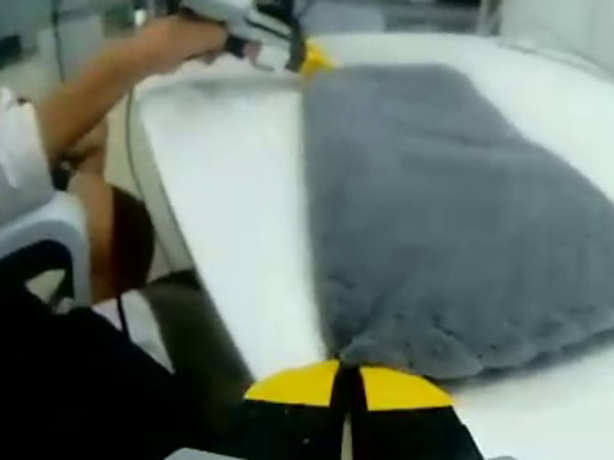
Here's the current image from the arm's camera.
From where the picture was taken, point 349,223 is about 17.8 cm away.
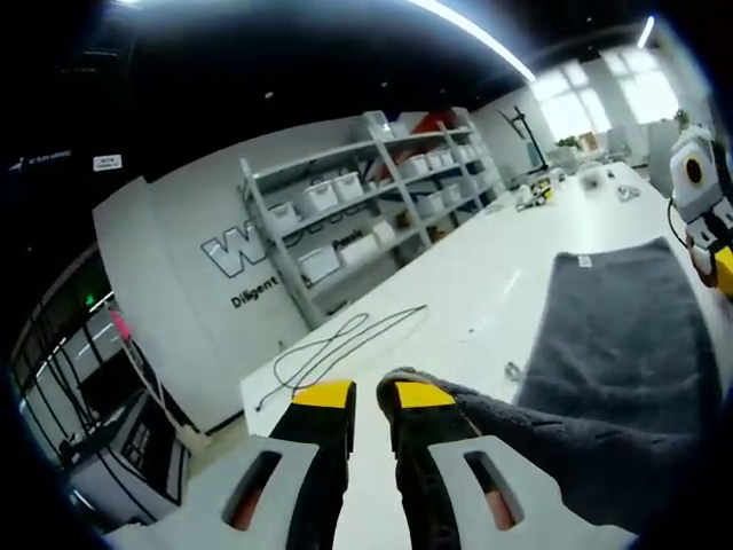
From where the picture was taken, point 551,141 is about 364.2 cm away.
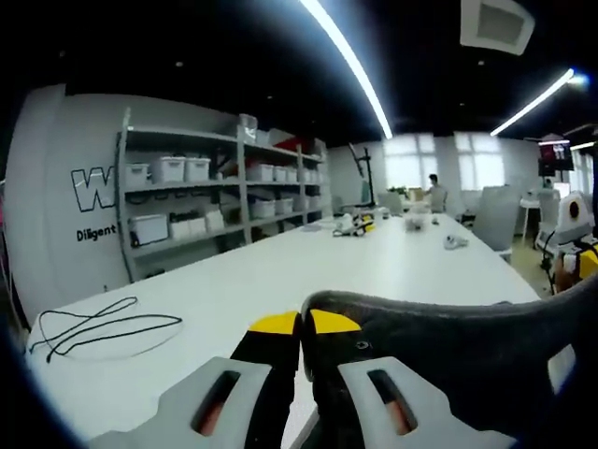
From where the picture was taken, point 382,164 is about 532.7 cm away.
